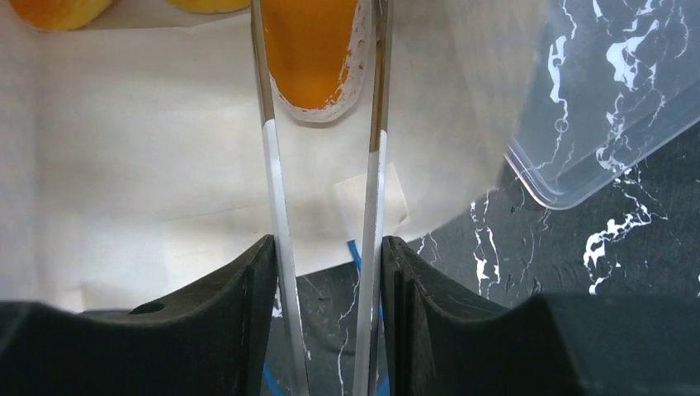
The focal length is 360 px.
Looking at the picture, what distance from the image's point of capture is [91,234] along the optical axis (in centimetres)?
27.2

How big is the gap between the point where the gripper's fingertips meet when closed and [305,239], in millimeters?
127

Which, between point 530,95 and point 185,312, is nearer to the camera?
point 185,312

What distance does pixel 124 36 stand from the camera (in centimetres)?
27.1

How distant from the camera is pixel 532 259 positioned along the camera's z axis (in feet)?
0.916

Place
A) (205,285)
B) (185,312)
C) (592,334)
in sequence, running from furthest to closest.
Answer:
1. (205,285)
2. (185,312)
3. (592,334)

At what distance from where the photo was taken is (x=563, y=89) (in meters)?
0.278

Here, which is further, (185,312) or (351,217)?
(351,217)

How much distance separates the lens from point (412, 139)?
27.5 centimetres

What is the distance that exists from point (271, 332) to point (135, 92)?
0.699 feet

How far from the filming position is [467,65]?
0.276 metres

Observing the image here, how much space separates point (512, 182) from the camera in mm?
279

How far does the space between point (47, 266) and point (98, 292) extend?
40 mm

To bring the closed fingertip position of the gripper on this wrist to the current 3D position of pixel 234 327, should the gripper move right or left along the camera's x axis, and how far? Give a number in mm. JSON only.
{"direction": "left", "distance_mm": 19}

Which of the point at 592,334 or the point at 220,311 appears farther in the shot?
the point at 220,311

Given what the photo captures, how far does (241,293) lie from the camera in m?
0.091

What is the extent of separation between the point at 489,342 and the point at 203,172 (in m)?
0.264

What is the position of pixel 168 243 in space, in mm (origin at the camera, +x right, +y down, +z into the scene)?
(-140, 32, 274)

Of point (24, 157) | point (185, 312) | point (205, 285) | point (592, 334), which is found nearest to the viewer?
point (592, 334)

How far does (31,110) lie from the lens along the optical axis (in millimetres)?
265

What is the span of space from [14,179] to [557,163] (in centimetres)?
41.0

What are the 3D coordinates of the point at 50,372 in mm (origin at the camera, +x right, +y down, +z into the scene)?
(-31, 17, 36)

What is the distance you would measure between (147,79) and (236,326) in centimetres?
25.7

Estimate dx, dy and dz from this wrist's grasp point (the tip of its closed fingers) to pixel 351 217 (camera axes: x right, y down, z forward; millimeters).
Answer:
(9, -5, 124)

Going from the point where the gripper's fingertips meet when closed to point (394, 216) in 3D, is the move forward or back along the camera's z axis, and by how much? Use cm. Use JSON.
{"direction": "forward", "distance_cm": 12.7}

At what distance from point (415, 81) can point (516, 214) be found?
0.130 m

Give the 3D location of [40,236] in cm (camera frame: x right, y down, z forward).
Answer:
(-23.2, 2.6, 26.5)
